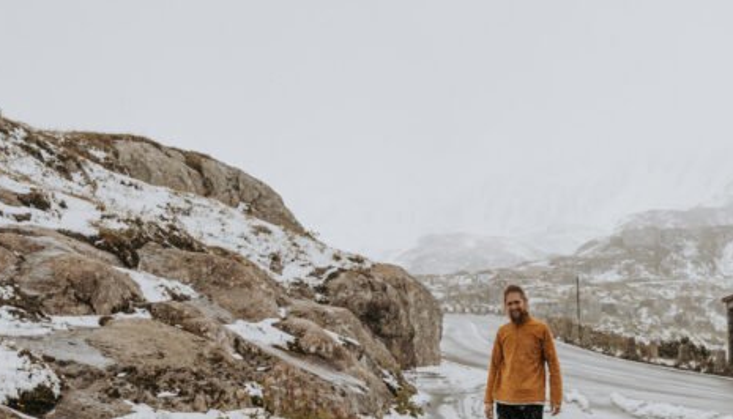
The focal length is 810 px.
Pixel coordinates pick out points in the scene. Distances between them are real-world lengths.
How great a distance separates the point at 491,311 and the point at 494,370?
6297cm

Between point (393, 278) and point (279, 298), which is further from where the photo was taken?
point (393, 278)

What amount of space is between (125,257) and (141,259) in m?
0.42

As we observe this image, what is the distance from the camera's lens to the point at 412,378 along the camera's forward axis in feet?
63.1

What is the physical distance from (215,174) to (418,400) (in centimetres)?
1113

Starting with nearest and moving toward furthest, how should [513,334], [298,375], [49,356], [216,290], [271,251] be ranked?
[513,334]
[49,356]
[298,375]
[216,290]
[271,251]

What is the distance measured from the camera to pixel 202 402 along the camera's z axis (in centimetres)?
924

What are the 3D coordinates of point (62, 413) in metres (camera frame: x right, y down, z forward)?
(-2.77, 1.92, 8.17)

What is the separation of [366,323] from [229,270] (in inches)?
213

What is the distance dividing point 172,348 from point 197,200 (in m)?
10.2

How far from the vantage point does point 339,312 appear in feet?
50.1

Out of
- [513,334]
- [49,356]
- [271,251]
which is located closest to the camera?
[513,334]

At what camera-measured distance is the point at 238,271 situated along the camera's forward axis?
14.2 meters

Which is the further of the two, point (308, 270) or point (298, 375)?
point (308, 270)

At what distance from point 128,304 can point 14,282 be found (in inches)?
51.1

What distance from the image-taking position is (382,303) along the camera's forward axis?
62.5 feet

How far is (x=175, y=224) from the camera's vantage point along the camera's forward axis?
16316 mm

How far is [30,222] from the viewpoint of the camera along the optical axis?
42.0ft

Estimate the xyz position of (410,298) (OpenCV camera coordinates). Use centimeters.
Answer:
(116, 224, 2042)

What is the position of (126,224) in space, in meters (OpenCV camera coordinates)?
(-3.88, 0.27, 14.50)

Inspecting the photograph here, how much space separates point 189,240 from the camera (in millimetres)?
15462

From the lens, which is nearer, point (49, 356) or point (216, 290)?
point (49, 356)

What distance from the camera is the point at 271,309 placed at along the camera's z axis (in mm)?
13522
